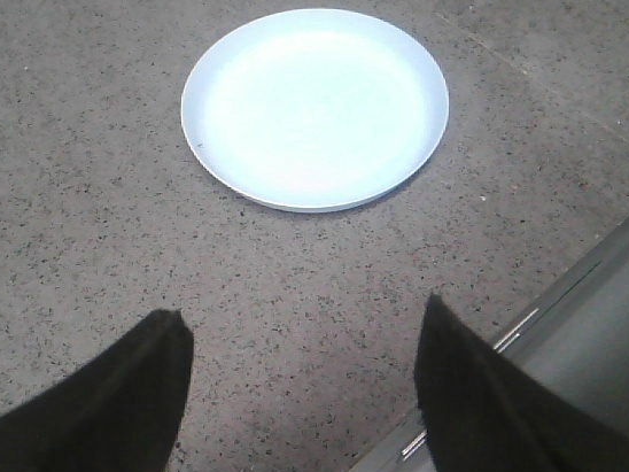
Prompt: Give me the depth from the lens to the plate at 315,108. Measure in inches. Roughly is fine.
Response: 16 in

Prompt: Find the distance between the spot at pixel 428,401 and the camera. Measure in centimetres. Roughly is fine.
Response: 11 cm

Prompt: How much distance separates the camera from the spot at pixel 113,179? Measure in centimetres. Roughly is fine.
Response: 38 cm

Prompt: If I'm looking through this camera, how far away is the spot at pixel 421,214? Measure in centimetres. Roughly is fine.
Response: 36 cm

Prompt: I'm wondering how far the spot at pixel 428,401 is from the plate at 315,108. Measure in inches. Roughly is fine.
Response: 12 in

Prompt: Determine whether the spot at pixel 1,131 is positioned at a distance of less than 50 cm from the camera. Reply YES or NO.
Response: YES

